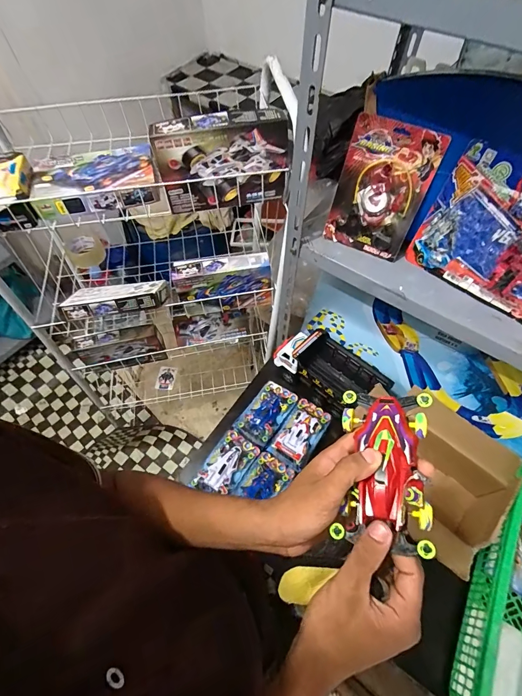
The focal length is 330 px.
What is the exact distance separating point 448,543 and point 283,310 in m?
0.631

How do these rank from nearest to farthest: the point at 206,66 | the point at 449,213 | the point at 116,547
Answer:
the point at 116,547 → the point at 449,213 → the point at 206,66

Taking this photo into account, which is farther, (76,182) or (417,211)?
(76,182)

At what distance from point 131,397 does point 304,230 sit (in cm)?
143.5

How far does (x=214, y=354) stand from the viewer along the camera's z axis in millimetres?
1850

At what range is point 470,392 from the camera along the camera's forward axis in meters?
0.866

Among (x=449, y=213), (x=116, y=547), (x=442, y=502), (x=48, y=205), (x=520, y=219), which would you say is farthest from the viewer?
(x=442, y=502)

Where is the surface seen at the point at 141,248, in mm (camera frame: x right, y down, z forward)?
(-383, -316, 1103)

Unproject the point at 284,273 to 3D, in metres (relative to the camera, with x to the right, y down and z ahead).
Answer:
(0.057, -0.173, 0.802)

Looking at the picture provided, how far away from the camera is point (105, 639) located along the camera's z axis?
0.648ft

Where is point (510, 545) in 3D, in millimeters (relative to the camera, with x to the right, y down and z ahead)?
(458, 363, 581)

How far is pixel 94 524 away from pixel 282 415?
0.647 m

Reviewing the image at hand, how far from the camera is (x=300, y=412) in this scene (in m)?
0.865

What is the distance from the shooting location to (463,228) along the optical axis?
552 millimetres

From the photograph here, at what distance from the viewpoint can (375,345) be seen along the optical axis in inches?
37.57

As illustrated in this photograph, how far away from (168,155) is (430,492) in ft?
3.223

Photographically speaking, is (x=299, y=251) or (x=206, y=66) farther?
(x=206, y=66)

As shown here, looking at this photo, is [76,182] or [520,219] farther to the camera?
[76,182]

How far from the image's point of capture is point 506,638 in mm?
650

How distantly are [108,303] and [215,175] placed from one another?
0.387 meters

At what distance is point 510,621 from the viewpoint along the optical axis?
2.178 feet

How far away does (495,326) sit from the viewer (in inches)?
22.90

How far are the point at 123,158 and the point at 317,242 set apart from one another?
0.443 meters
